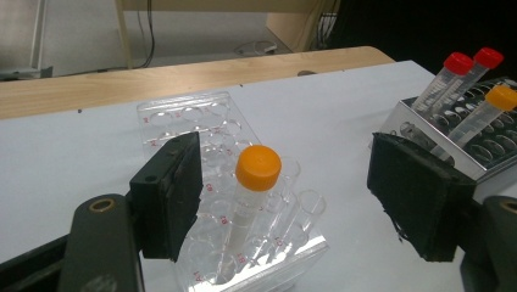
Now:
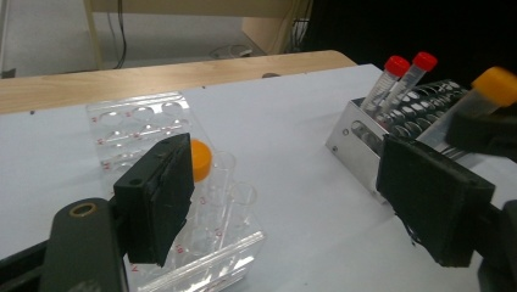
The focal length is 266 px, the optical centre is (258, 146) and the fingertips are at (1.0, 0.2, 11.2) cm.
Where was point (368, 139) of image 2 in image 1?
[419, 140]
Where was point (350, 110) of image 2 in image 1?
[400, 110]
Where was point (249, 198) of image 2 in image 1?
[315, 208]
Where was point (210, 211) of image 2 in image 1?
[268, 218]
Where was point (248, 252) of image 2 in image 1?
[309, 263]
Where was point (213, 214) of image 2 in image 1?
[272, 222]
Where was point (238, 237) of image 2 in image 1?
[300, 247]
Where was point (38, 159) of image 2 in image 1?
[87, 158]
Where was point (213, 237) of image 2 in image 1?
[274, 247]
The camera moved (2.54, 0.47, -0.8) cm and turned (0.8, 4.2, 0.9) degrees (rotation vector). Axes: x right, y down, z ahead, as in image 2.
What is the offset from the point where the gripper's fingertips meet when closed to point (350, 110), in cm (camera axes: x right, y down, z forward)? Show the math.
In image 1: (400, 110)
Lens distortion: small
Without the rotation = (400, 110) rotated by (-0.8, -4.2, -0.9) degrees = (375, 113)
Shift in x = 375 − 350 = 25 px
Pixels from centre = 375 − 258 = 117 px
Depth = (focal length × move right − pixels from centre × move ahead) / shift = (266 × 2.54 − 117 × (-0.8)) / 25 = (675.64 − (-93.6)) / 25 = 769.24 / 25 = 30.8 cm
Right of the camera = (x − centre x) × depth / focal length = (350 − 258) × 30.8 / 266 = 10.7 cm
Down from the camera = (y − centre y) × depth / focal length = (110 − 146) × 30.8 / 266 = -4.2 cm
Offset = (right, down, depth) − fingertips = (10.7, -4.2, 30.8) − (1.0, 0.2, 11.2) = (9.7, -4.4, 19.6) cm
Between the fingers? no
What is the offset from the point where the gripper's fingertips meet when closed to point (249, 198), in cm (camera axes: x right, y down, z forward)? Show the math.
In image 1: (315, 208)
Lens distortion: small
Without the rotation = (315, 208) rotated by (-0.8, -4.2, -0.9) degrees = (296, 210)
Shift in x = 296 − 249 = 47 px
Pixels from centre = 296 − 258 = 38 px
Depth = (focal length × move right − pixels from centre × move ahead) / shift = (266 × 2.54 − 38 × (-0.8)) / 47 = (675.64 − (-30.4)) / 47 = 706.04 / 47 = 15.0 cm
Right of the camera = (x − centre x) × depth / focal length = (249 − 258) × 15.0 / 266 = -0.5 cm
Down from the camera = (y − centre y) × depth / focal length = (198 − 146) × 15.0 / 266 = 2.9 cm
Offset = (right, down, depth) − fingertips = (-0.5, 2.9, 15.0) − (1.0, 0.2, 11.2) = (-1.5, 2.7, 3.8) cm
Between the fingers? no
